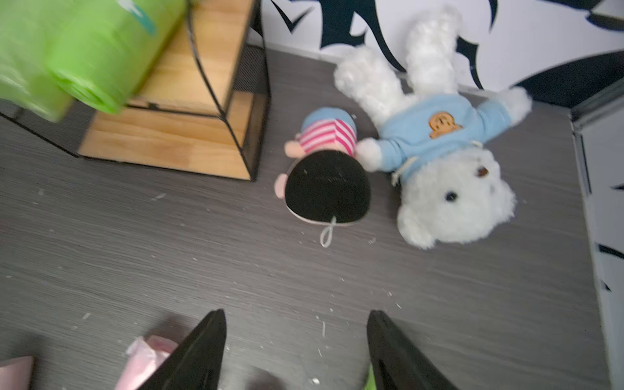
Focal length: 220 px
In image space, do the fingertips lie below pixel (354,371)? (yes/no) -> No.
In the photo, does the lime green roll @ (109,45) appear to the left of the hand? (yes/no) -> yes
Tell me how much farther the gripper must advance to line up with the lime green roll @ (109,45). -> I'd say 5.2 inches.
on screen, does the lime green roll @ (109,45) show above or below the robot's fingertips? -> In the photo, the lime green roll @ (109,45) is above the robot's fingertips.
